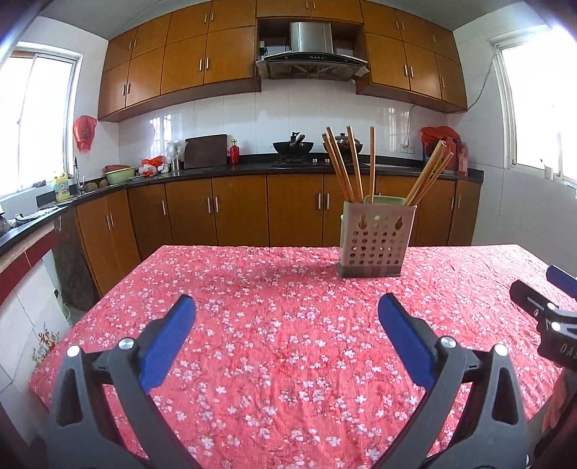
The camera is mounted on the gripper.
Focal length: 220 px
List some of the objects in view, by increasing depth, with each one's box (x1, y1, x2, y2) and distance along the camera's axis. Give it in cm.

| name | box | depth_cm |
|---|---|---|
| red floral tablecloth | [31, 245, 576, 469] | 21.9 |
| stainless steel range hood | [256, 22, 368, 81] | 117.8 |
| wooden cabinet | [128, 184, 173, 260] | 141.8 |
| wooden cabinet | [448, 180, 481, 246] | 141.9 |
| wooden cabinet | [166, 179, 218, 245] | 142.4 |
| wooden cabinet | [267, 174, 323, 247] | 144.4 |
| wooden cabinet | [212, 175, 269, 246] | 145.0 |

